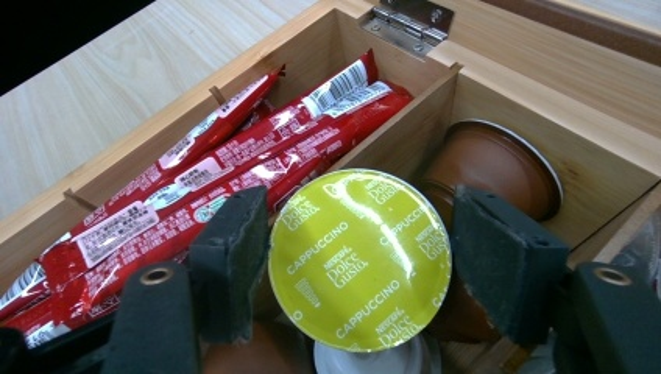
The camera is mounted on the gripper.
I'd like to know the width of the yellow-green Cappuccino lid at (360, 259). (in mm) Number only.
46

